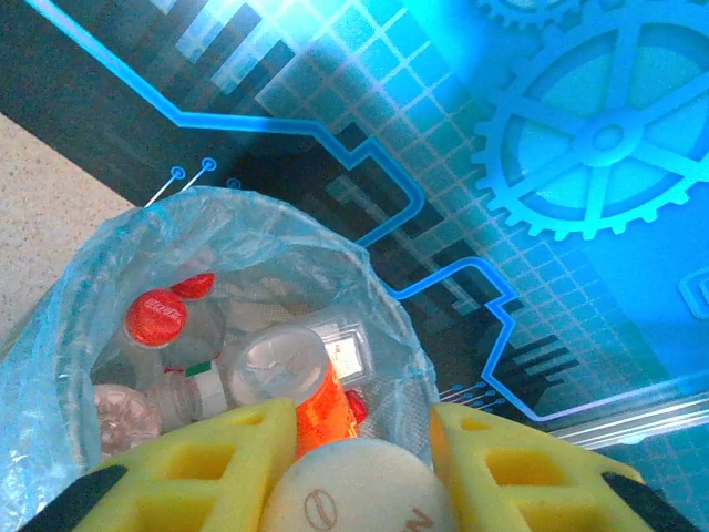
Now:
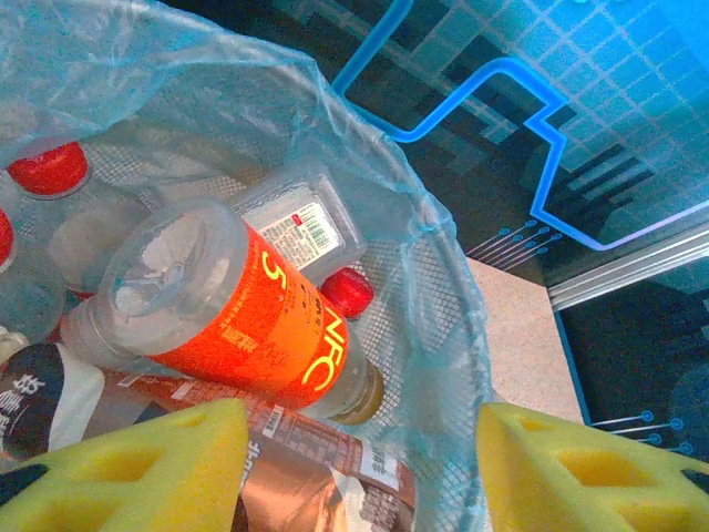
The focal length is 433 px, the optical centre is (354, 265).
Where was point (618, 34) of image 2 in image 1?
[555, 260]
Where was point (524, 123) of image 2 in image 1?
[485, 304]
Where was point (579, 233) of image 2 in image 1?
[520, 401]
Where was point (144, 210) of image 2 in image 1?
[221, 315]
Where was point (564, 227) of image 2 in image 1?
[507, 394]
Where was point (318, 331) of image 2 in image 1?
[346, 424]
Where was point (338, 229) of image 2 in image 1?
[361, 360]
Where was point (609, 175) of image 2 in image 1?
[546, 357]
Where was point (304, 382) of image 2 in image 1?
hidden
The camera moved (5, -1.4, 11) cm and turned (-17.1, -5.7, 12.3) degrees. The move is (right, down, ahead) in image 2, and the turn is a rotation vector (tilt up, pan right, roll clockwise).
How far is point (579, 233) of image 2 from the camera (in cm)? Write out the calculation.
In image 1: (520, 401)
Lens distortion: small
With the camera's turn undone = (520, 401) rotated by (17.1, 5.7, -12.3) degrees = (576, 229)
Disparity in y = 229 - 233 = -4 px, too small to triangulate
Depth ≈ 72.0 cm
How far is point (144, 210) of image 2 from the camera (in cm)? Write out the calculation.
In image 1: (221, 315)
Lens distortion: small
With the camera's turn undone = (221, 315) rotated by (17.1, 5.7, -12.3) degrees = (266, 208)
Disparity in x = 266 - 144 = 122 px
Pixels from centre = 266 - 354 = -88 px
Depth = (focal length × move right - pixels from centre × move ahead) / disparity = (433 × 5 - (-88) × 11) / 122 = (2165 - (-968)) / 122 = 3133 / 122 = 25.7 cm
